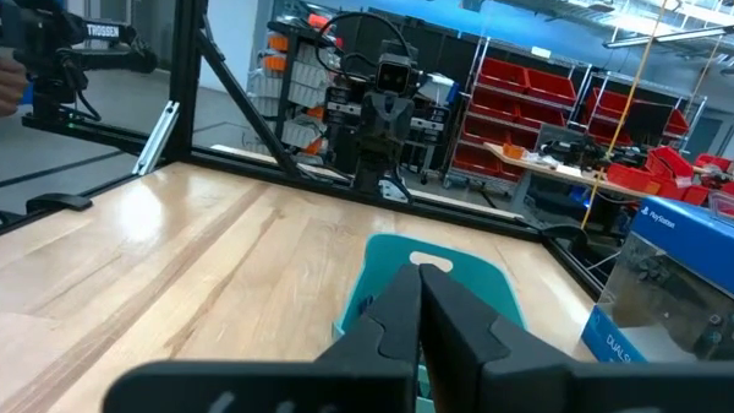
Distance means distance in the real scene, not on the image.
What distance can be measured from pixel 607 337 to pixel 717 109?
591.8 centimetres

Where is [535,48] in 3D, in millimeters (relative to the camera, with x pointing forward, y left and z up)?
(4139, -1768, 1656)

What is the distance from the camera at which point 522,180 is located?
3.02m

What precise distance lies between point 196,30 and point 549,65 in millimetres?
4194

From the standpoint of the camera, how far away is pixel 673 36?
438.7cm

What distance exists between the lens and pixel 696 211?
36.8 centimetres

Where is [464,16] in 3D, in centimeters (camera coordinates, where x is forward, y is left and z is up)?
(457.6, -112.4, 218.6)

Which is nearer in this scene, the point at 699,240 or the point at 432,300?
the point at 432,300

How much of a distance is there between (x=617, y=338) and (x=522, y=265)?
236 mm

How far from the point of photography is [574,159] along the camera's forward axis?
2.64 metres

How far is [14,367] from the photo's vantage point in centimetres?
26.4

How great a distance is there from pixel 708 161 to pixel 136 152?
4.26 metres

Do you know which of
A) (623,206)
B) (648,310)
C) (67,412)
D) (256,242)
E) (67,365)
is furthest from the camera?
(623,206)

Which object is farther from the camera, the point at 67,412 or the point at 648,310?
the point at 648,310

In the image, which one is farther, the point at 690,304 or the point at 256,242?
the point at 256,242

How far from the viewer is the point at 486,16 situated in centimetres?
456.5

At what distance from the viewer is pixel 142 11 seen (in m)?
4.61

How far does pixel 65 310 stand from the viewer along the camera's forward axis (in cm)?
32.1

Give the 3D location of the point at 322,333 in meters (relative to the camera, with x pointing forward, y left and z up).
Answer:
(0.365, 0.041, -0.117)

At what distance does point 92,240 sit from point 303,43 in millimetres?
2458

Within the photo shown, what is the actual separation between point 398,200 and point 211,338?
48.3 centimetres

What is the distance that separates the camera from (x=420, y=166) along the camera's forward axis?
4767mm

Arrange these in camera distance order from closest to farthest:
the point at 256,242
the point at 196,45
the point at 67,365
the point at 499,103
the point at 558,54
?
the point at 67,365 → the point at 256,242 → the point at 196,45 → the point at 499,103 → the point at 558,54
